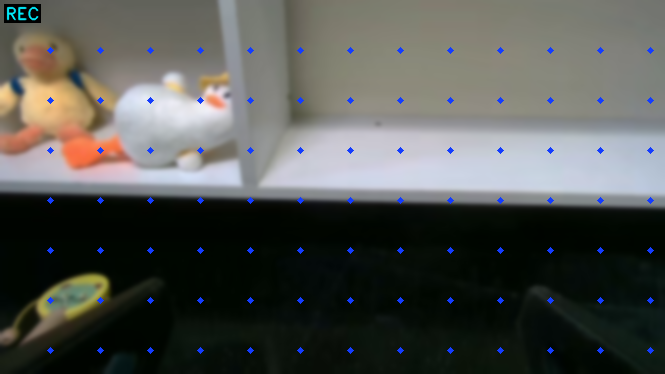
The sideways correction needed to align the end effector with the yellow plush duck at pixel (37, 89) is 33.1 cm to the left.
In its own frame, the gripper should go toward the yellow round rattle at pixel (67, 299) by 23.4 cm to the left and 15.9 cm down.
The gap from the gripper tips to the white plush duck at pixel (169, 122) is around 28.8 cm.
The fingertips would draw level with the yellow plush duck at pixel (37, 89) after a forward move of 30.1 cm.
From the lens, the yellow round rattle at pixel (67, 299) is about 30.1 cm away.
